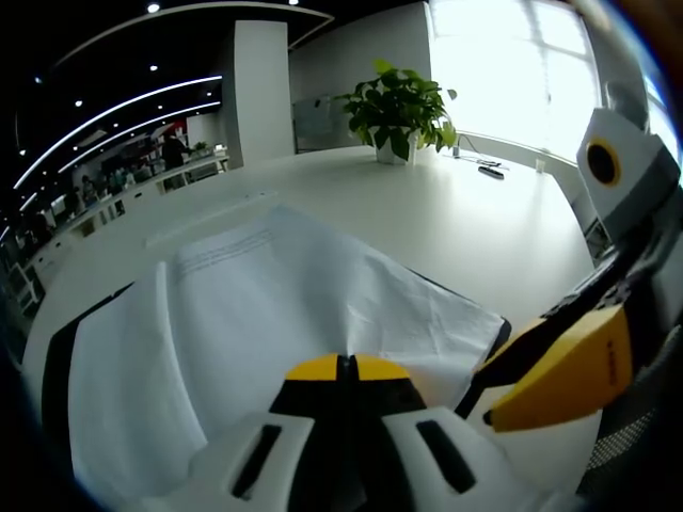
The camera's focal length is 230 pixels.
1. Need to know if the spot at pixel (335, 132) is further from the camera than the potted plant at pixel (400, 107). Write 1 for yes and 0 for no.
1
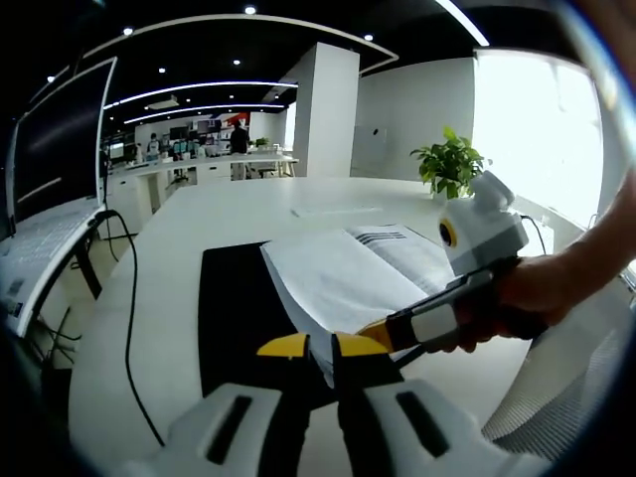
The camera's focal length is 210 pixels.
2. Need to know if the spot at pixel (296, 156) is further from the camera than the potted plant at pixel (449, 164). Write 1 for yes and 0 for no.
1
